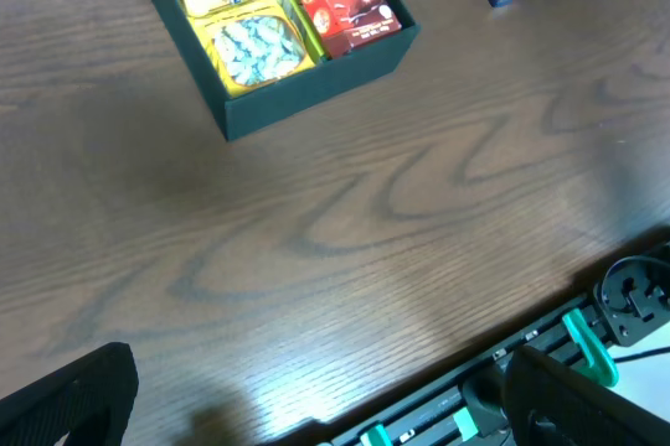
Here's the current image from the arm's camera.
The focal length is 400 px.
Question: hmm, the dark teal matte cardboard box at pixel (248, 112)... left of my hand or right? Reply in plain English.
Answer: The dark teal matte cardboard box? left.

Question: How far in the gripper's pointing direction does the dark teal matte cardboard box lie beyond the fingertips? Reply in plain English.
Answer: Around 30 cm to go.

